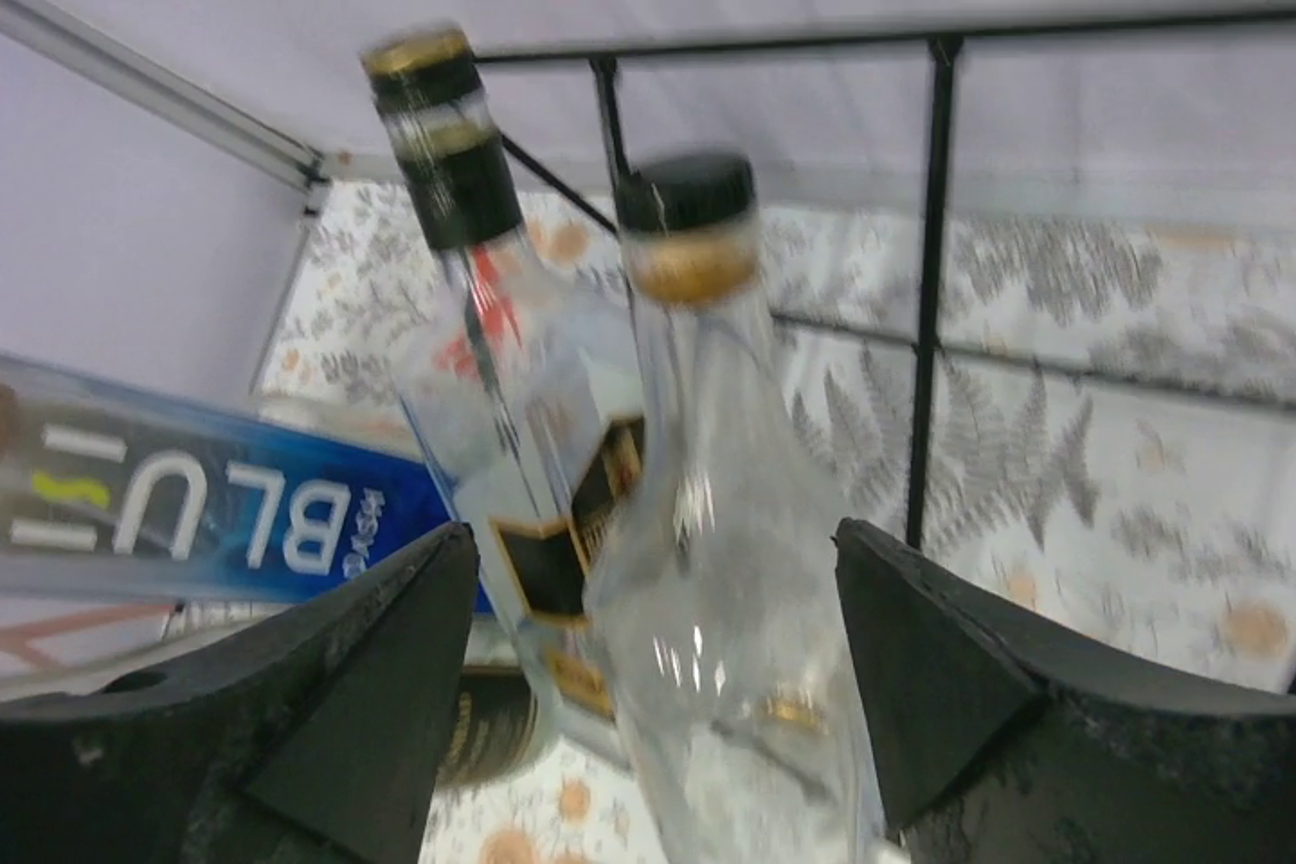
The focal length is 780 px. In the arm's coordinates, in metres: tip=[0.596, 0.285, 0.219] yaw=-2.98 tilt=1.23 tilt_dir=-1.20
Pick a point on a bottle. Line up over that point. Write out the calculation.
Bottle: pixel (722, 656)
Going straight down, the gripper lands at: (771, 569)
Offset right in the picture ~ -0.020 m
Offset up in the picture ~ -0.020 m
Picture right, in the arm's axes = (cos(yaw), sin(yaw)) = (cos(-2.98), sin(-2.98)) = (-0.987, -0.161)
Picture up, in the arm's axes = (-sin(yaw), cos(yaw)) = (0.161, -0.987)
Move = offset right * picture right + offset up * picture up = -0.020 * (-0.987, -0.161) + (-0.020) * (0.161, -0.987) = (0.017, 0.023) m
Target = tip + move = (0.596, 0.285) + (0.017, 0.023) = (0.613, 0.308) m
Length of the move = sqrt(0.017**2 + 0.023**2) = 0.029 m
Lined up already (within 0.02 m)? 0.029 >= 0.02, so no
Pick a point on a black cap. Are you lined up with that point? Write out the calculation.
Black cap: pixel (692, 189)
Going straight down, the gripper lands at: (771, 569)
Offset right in the picture ~ 0.016 m (measured parallel to the ground, though from here the point appears left of the landing spot)
Offset up in the picture ~ 0.064 m
Picture right, in the arm's axes = (cos(yaw), sin(yaw)) = (cos(-2.98), sin(-2.98)) = (-0.987, -0.161)
Picture up, in the arm's axes = (-sin(yaw), cos(yaw)) = (0.161, -0.987)
Move = offset right * picture right + offset up * picture up = 0.016 * (-0.987, -0.161) + 0.064 * (0.161, -0.987) = (-0.005, -0.066) m
Target = tip + move = (0.596, 0.285) + (-0.005, -0.066) = (0.591, 0.219) m
Length of the move = sqrt((-0.005)**2 + (-0.066)**2) = 0.066 m
Lined up (within 0.02 m)? 0.066 >= 0.02, so no
